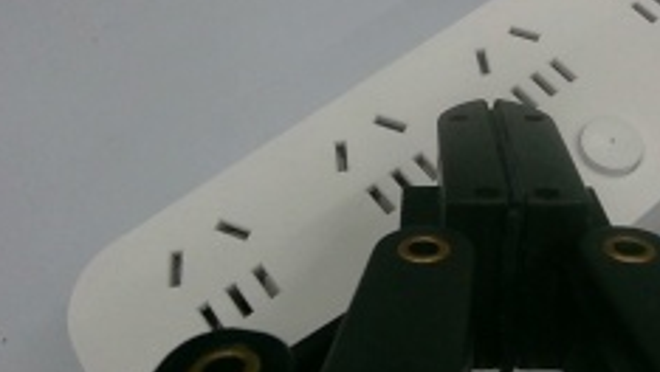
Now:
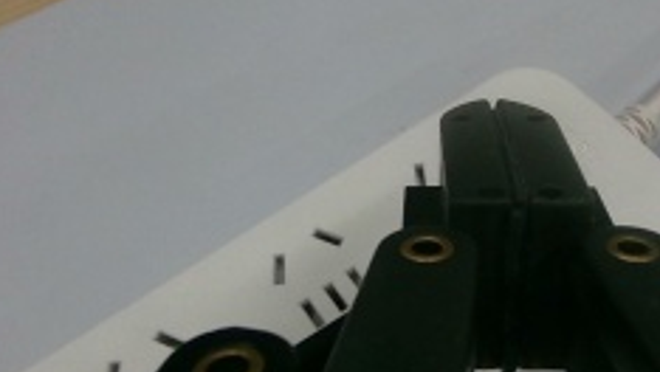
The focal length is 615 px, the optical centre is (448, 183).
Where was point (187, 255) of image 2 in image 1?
[349, 81]
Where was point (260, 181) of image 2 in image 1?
[409, 16]
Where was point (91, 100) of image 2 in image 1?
out of view
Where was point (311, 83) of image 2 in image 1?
out of view
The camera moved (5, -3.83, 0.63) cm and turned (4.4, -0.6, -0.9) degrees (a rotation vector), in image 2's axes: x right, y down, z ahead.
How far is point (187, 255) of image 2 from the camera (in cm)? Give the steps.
Match in image 1: (349, 81)
Lens distortion: small
Corrected for the turn = (349, 81) rotated by (-4.4, 0.6, 0.9) degrees = (358, 128)
Shift in x = 358 - 187 = 171 px
Pixels from centre = 358 - 448 = -90 px
Depth = (focal length · move right - pixels from centre · move ahead) / shift = (615 · 5 - (-90) · 0.63) / 171 = (3075 - (-56.7)) / 171 = 3131.7 / 171 = 18.3 cm
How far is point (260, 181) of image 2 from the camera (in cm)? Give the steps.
Match in image 1: (409, 16)
Lens distortion: small
Corrected for the turn = (409, 16) rotated by (-4.4, 0.6, 0.9) degrees = (418, 65)
Shift in x = 418 - 260 = 158 px
Pixels from centre = 418 - 448 = -30 px
Depth = (focal length · move right - pixels from centre · move ahead) / shift = (615 · 5 - (-30) · 0.63) / 158 = (3075 - (-18.9)) / 158 = 3093.9 / 158 = 19.6 cm
